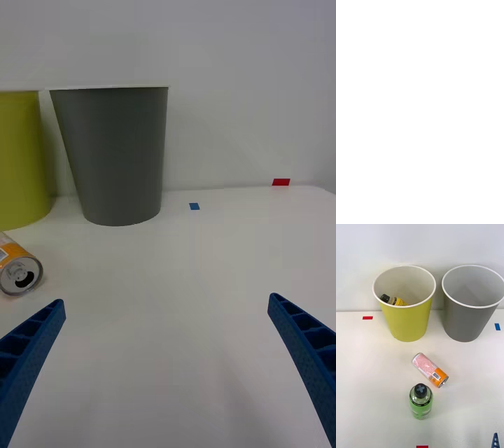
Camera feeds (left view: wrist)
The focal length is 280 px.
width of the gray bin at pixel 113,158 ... 16.5 cm
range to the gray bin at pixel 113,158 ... 43.5 cm
